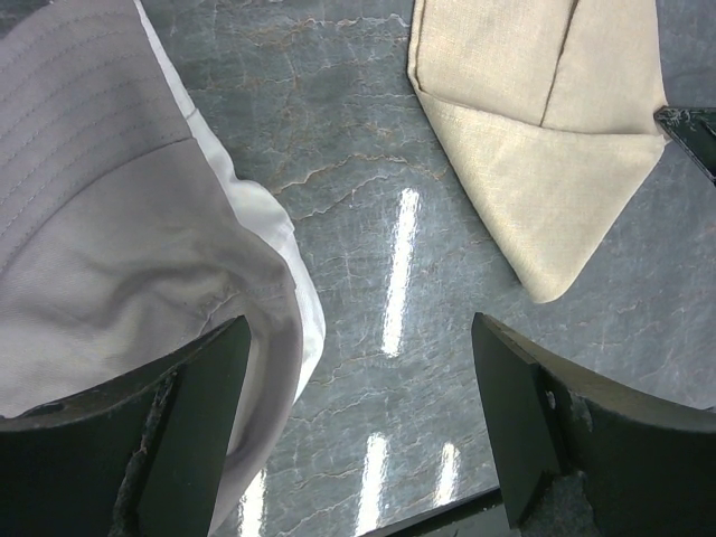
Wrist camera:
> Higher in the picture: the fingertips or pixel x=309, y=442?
The fingertips
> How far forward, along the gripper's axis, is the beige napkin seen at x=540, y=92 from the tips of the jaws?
23.4 cm
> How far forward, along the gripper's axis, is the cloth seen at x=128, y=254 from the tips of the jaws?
4.7 cm
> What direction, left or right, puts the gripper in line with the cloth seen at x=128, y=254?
Left
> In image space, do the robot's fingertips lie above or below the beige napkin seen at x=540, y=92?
Below
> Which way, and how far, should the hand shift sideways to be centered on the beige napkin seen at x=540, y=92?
13.6 cm right
